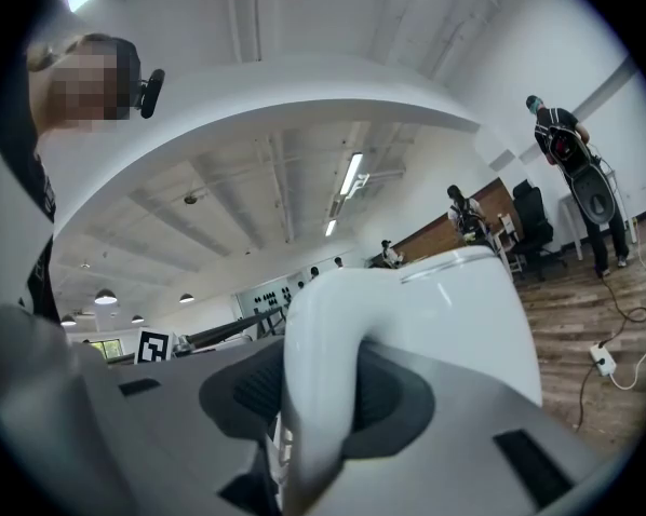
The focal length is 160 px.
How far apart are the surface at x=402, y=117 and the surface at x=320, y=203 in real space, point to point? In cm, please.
410.7 cm
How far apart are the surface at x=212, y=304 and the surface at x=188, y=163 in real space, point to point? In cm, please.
584.2 cm
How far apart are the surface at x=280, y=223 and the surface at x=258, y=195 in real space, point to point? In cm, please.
189.1 cm
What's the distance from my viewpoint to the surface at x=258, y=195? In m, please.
3.869 m
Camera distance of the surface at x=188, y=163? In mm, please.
2152 mm
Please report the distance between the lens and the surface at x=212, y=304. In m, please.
6.029 m
